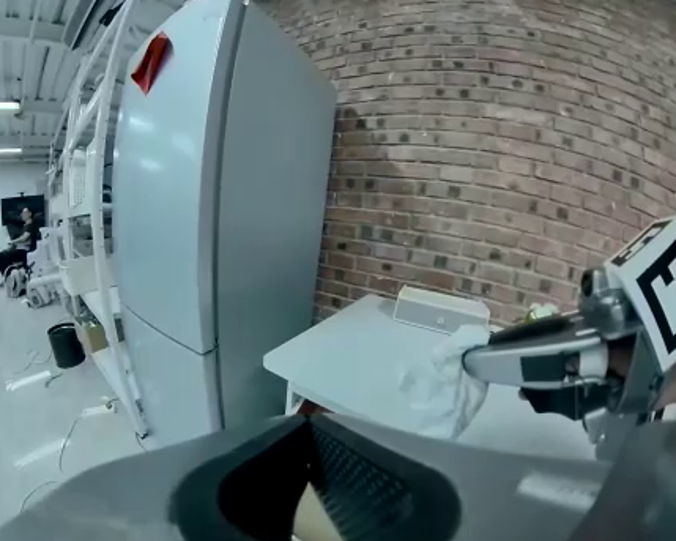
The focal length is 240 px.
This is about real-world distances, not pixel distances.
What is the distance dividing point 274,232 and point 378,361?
16.21 inches

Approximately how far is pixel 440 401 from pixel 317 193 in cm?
73.1

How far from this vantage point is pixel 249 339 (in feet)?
1.935

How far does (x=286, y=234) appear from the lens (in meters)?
0.664

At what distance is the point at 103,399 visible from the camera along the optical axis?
78.4cm

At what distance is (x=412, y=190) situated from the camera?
2.608 feet

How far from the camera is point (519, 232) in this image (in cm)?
67.6

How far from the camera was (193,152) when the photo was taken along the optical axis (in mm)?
367

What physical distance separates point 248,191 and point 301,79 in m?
0.390

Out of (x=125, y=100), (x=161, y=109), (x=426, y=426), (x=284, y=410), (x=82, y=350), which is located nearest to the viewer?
(x=426, y=426)

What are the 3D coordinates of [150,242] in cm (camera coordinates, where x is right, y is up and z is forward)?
(-43.3, 7.6, 45.3)

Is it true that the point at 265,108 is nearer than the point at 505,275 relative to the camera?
Yes

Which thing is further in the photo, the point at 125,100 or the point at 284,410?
the point at 284,410

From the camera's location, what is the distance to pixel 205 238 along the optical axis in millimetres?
405

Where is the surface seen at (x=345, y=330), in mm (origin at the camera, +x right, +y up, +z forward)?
(20, -141, 550)

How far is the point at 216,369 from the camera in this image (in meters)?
0.489

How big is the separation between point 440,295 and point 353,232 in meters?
0.385

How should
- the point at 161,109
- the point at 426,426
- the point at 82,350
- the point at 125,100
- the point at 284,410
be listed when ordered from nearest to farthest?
the point at 426,426
the point at 161,109
the point at 125,100
the point at 284,410
the point at 82,350

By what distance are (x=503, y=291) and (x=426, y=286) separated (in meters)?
0.255

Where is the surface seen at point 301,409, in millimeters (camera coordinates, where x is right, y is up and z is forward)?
(-70, -291, 444)

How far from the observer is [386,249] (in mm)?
854

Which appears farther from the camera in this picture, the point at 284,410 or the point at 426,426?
the point at 284,410

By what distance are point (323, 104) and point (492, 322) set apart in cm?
90.3
